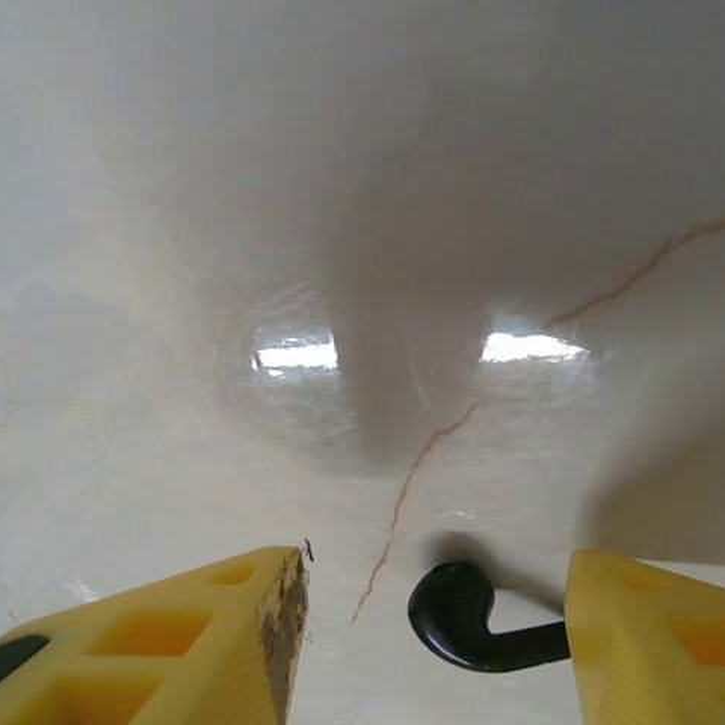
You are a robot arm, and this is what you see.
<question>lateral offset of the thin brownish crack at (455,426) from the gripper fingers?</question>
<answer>right 0.3 centimeters</answer>
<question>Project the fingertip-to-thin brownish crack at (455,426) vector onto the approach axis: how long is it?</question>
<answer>0.7 centimeters</answer>
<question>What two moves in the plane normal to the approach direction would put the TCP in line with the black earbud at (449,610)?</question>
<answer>right 0.2 centimeters, then down 1.2 centimeters</answer>
